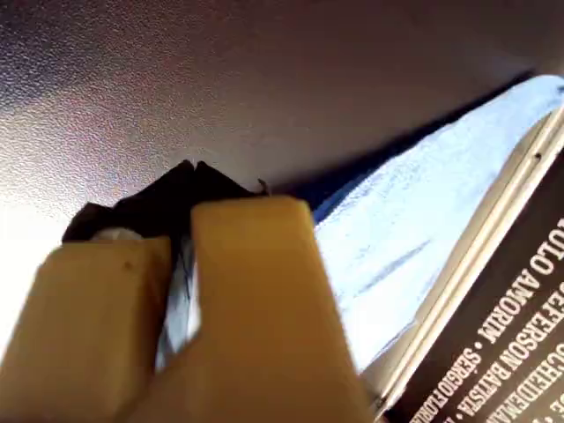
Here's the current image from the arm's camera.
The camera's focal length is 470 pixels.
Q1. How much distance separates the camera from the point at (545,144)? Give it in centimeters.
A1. ~45.1 cm

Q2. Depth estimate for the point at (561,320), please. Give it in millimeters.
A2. ~596 mm

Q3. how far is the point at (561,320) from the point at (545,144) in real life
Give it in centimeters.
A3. ~27.5 cm

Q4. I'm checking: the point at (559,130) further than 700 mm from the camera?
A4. Nope

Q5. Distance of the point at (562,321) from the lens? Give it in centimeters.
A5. ~59.5 cm

